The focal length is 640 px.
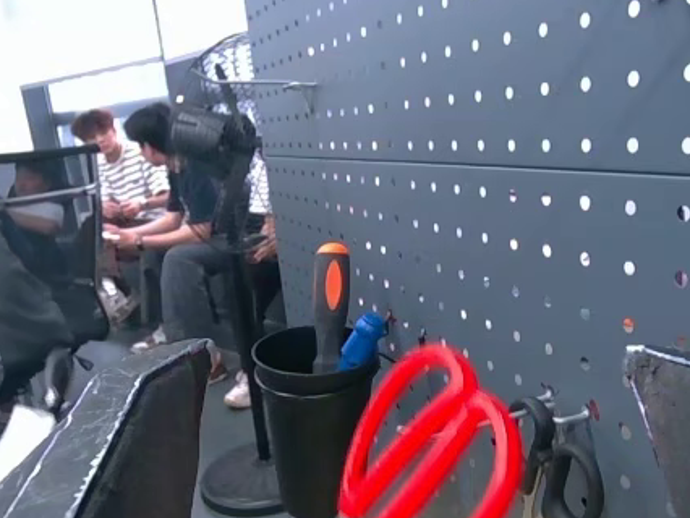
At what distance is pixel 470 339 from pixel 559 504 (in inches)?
4.24

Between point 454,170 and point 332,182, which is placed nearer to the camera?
point 454,170

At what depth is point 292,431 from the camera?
1.425 feet

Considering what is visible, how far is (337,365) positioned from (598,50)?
25.8 centimetres

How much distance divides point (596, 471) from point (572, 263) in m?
0.10

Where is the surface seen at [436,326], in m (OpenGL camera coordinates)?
(0.061, -0.045, -0.422)

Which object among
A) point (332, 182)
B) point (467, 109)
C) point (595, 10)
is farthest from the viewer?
point (332, 182)

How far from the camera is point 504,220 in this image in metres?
0.34

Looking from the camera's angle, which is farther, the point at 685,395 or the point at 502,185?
the point at 502,185

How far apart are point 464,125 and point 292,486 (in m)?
0.28

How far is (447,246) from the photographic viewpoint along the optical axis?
0.39 metres

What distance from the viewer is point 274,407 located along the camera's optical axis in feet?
1.45

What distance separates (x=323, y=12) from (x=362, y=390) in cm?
29.3

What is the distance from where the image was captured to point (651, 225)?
250mm

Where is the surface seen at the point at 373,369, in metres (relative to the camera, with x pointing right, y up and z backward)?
(0.020, -0.077, -0.441)

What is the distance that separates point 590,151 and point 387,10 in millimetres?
197

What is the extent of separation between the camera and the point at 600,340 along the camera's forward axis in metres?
0.28

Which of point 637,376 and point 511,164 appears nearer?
point 637,376

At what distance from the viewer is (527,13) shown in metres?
0.30

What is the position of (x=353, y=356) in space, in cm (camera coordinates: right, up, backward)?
(0.6, -6.7, -43.1)

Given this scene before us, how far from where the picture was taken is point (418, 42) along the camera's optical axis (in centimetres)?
38.6

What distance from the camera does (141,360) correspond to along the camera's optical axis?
0.09 meters

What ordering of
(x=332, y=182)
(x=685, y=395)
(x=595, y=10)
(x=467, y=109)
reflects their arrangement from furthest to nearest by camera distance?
1. (x=332, y=182)
2. (x=467, y=109)
3. (x=595, y=10)
4. (x=685, y=395)
